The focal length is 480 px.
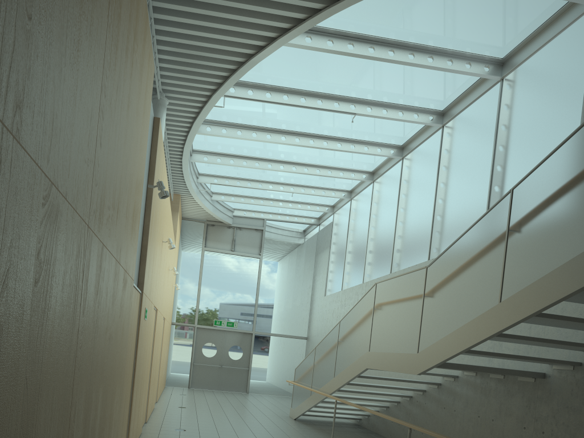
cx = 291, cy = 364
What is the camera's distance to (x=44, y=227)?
5.97 ft

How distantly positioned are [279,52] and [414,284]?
13.7 ft

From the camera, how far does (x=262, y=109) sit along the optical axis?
8.97 metres

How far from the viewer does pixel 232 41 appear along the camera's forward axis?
6152mm

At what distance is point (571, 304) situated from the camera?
5412 millimetres

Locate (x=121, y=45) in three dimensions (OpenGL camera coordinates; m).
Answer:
(-1.04, 1.94, -2.95)

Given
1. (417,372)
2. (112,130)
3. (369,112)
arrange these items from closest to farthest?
(112,130) → (417,372) → (369,112)

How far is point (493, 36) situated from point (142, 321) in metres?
6.03

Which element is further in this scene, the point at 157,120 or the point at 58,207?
the point at 157,120

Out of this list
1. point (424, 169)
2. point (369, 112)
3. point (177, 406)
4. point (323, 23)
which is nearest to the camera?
point (323, 23)

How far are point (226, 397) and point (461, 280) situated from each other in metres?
10.6

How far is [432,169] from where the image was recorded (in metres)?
9.10

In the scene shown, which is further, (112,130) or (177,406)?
(177,406)

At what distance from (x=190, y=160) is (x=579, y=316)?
908 centimetres

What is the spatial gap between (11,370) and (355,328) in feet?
21.2

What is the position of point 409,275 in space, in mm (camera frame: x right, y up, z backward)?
(1454, 1090, -5980)

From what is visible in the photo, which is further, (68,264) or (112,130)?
(112,130)

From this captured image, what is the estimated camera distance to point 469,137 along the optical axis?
26.1ft

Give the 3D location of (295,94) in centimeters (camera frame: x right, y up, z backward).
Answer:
(5, 459, -826)

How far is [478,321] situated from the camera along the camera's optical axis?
444 centimetres

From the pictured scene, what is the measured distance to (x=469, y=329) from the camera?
180 inches

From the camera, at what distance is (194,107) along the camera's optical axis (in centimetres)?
797

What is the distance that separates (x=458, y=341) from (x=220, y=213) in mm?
12444
